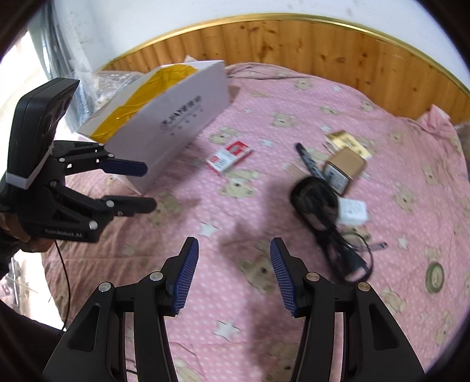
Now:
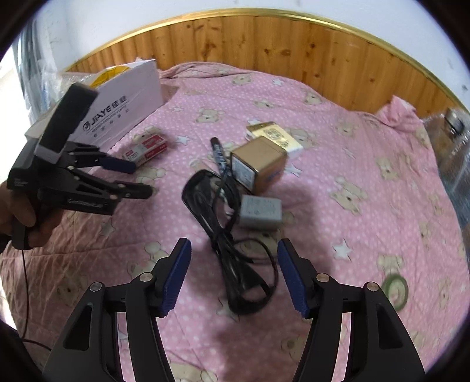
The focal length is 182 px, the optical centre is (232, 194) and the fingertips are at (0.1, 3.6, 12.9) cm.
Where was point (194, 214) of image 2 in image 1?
[305, 213]
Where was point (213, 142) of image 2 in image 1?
[299, 147]
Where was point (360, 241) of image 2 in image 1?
[413, 235]
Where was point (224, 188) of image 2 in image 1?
[325, 191]
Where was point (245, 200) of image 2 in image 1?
[340, 201]
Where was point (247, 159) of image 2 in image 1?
[341, 167]
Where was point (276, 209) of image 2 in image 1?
[363, 209]
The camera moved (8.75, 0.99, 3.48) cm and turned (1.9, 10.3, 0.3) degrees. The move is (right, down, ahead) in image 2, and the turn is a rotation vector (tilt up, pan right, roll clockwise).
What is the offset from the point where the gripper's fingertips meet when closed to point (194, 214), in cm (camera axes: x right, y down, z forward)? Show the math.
Same point in image 1: (305, 213)
Lens distortion: small
Corrected for the turn = (305, 213) rotated by (-1.9, -10.3, -0.3) degrees = (270, 218)
Disparity in x = 270 − 194 = 76 px
Pixels from centre = 270 − 232 = 38 px
Depth = (focal length × move right − pixels from centre × move ahead) ÷ disparity = (182 × 8.75 − 38 × 3.48) ÷ 76 = (1592.5 − 132.24) ÷ 76 = 1460.26 ÷ 76 = 19.2 cm
Right of the camera = (x − centre x) × depth ÷ focal length = (194 − 232) × 19.2 ÷ 182 = -4.0 cm
Down from the camera = (y − centre y) × depth ÷ focal length = (214 − 194) × 19.2 ÷ 182 = 2.1 cm
From the fingertips = (right, down, depth) − fingertips = (-4.0, 2.1, 19.2) − (0.1, 3.6, 12.9) = (-4.1, -1.5, 6.3) cm
Between the fingers? no
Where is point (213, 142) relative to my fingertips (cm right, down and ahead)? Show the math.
Same point in image 1: (299, 147)
Lens distortion: too large to triangulate
Depth by eye ≈ 26.2 cm
Right of the camera ≈ -2.9 cm
Down from the camera ≈ -7.9 cm
From the fingertips = (right, down, depth) − fingertips = (-2.9, -7.9, 26.2) − (0.1, 3.6, 12.9) = (-3.0, -11.5, 13.3) cm
Between the fingers? no
